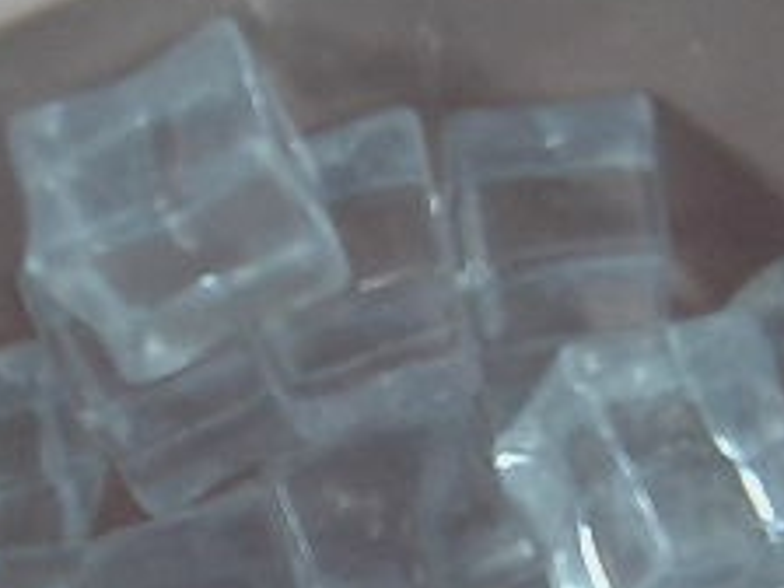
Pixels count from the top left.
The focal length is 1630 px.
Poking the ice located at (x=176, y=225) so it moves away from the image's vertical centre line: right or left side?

right

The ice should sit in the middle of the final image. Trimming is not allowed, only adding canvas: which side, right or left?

left

